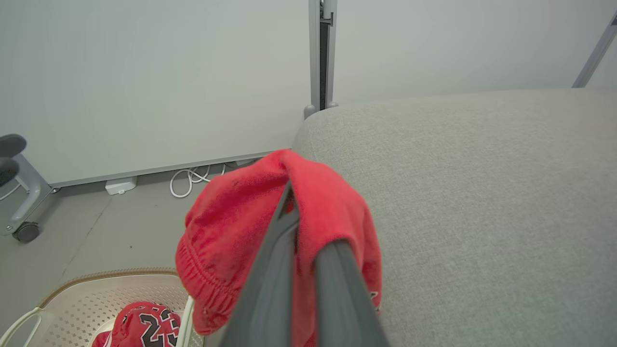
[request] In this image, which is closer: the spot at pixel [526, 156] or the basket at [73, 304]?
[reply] That would be the spot at pixel [526, 156].
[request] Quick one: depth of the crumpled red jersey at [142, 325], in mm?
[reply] Looks like 396 millimeters.
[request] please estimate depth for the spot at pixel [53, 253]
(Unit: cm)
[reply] It's about 64.1 centimeters away.
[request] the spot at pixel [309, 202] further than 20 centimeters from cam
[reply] no
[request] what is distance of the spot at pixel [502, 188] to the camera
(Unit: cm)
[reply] Roughly 27.2 centimeters from the viewpoint.
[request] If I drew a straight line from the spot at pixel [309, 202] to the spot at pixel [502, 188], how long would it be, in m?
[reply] I'd say 0.304 meters.
